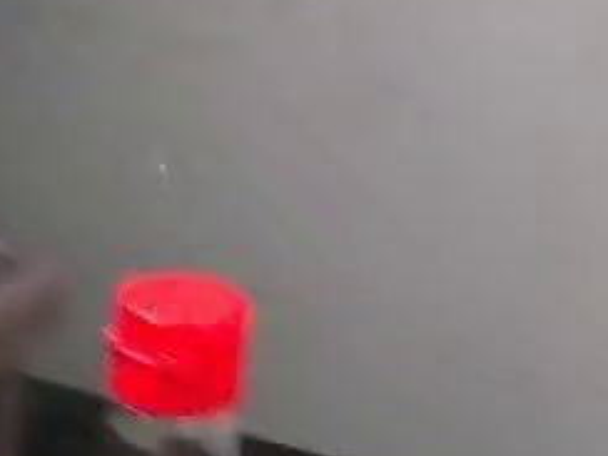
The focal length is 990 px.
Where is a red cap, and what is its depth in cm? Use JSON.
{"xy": [180, 332], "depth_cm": 19.6}
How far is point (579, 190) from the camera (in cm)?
71.8
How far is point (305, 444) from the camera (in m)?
0.818
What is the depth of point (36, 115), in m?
0.777
